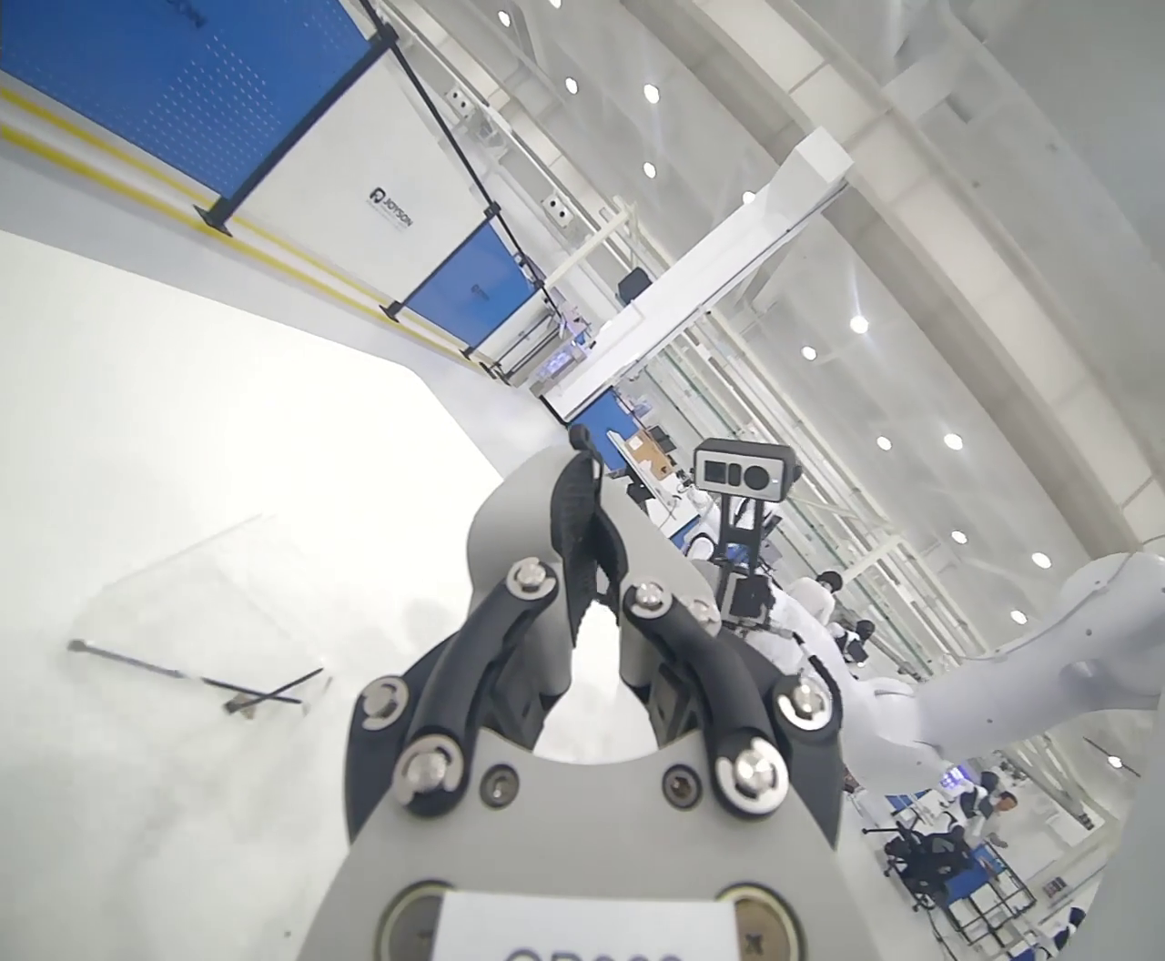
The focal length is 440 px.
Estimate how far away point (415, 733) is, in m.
0.062
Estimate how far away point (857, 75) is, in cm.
293.2
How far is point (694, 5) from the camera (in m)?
3.124
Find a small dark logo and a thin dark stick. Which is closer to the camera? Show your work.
Small dark logo: pixel (378, 198), depth ≈ 232.1 cm
Thin dark stick: pixel (232, 709), depth ≈ 19.5 cm
Depths: 19.5 < 232.1
Closer: thin dark stick
